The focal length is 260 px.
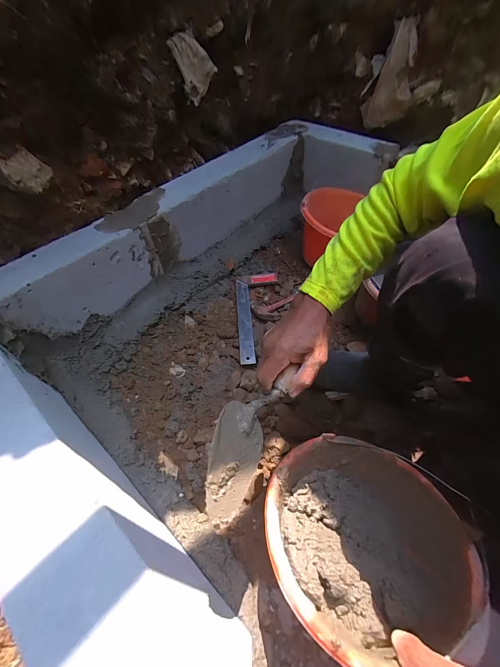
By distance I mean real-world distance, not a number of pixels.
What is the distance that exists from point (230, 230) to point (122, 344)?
489 millimetres

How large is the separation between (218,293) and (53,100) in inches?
19.96

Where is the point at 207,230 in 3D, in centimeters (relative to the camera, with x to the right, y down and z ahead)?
(-12.7, -31.1, 79.1)

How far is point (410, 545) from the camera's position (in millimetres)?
394

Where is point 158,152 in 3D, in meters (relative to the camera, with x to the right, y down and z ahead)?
(-0.239, -0.472, 0.687)

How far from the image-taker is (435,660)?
22.3cm

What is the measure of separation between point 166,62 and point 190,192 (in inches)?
10.41

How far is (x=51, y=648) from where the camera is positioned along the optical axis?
0.210 metres

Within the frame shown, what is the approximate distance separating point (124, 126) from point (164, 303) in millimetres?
405

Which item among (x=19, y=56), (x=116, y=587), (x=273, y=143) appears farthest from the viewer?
(x=273, y=143)

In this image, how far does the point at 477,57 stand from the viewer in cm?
67.3

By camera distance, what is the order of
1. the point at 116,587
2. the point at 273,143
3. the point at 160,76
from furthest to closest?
the point at 273,143 > the point at 160,76 > the point at 116,587

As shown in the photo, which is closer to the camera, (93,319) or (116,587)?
(116,587)

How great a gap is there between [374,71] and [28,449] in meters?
1.170

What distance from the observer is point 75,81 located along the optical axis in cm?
48.2

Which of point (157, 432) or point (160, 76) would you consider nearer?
point (157, 432)

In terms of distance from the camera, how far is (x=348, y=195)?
0.774 meters

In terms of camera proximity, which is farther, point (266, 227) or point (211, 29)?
point (266, 227)

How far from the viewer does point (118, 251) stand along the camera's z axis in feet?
1.929

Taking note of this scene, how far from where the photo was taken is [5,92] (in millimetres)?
430

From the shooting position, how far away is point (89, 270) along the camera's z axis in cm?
56.2

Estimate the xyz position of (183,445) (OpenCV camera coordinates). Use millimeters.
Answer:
(-135, 227, 534)

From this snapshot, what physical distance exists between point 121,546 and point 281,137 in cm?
106.4
